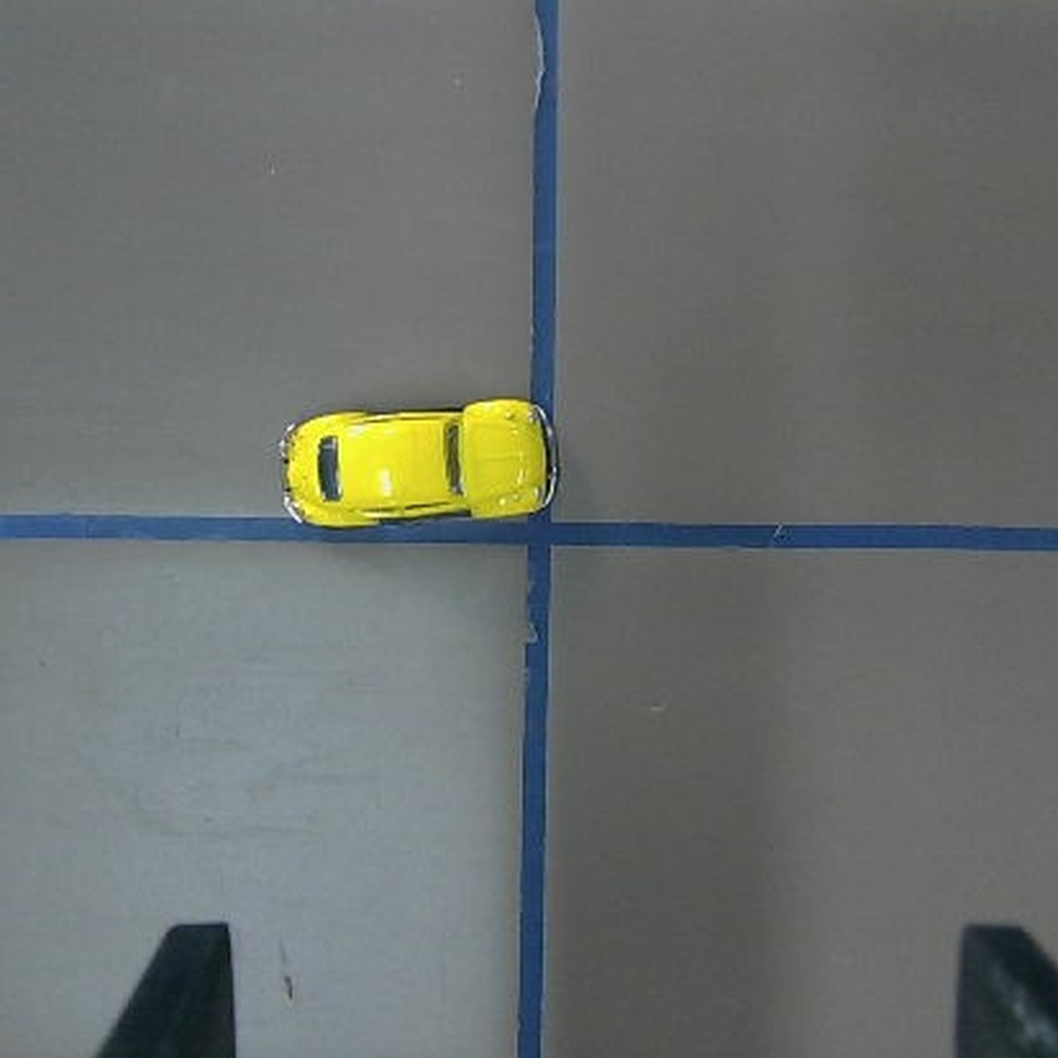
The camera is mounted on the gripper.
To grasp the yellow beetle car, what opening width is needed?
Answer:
4.2 cm
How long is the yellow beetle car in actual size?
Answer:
11.1 cm
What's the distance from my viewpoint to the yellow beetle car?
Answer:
46.5 cm
